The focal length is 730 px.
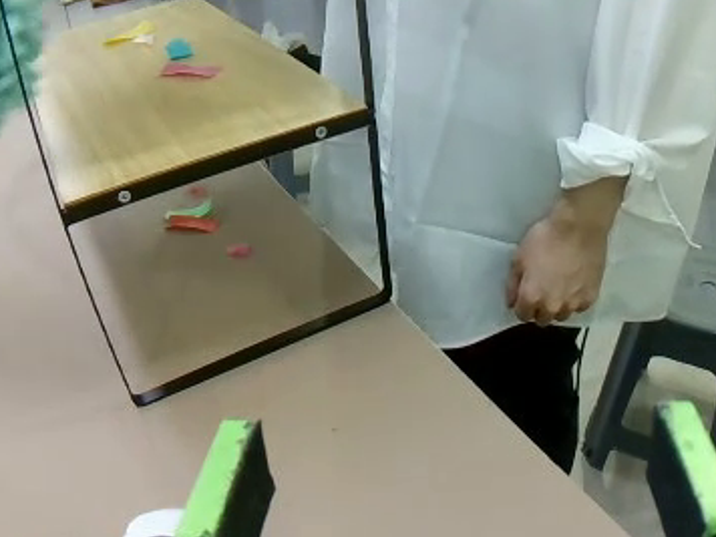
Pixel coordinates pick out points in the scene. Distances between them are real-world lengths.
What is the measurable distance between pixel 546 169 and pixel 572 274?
0.10 m

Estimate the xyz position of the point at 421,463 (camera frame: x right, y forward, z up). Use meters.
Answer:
(0.037, 0.435, -0.120)

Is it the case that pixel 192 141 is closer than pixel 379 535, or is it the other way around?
pixel 379 535

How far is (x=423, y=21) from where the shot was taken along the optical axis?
1.828 ft

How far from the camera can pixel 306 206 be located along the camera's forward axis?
0.73 m

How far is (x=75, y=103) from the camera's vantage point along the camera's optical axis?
52.7 cm

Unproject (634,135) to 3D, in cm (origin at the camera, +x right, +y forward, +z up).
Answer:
(20.8, 51.2, 9.9)

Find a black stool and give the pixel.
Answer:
(690, 304)

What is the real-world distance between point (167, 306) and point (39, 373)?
0.395 ft

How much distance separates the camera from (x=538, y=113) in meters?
0.57

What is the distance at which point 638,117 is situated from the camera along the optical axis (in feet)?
1.64

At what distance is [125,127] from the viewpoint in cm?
47.6

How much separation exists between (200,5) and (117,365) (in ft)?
1.34

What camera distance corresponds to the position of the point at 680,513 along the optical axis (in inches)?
4.28

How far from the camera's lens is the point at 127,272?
0.63 metres

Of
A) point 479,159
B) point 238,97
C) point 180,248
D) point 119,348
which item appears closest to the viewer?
point 238,97

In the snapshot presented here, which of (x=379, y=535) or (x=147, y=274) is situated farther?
(x=147, y=274)

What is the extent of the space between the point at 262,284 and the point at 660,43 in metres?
0.37
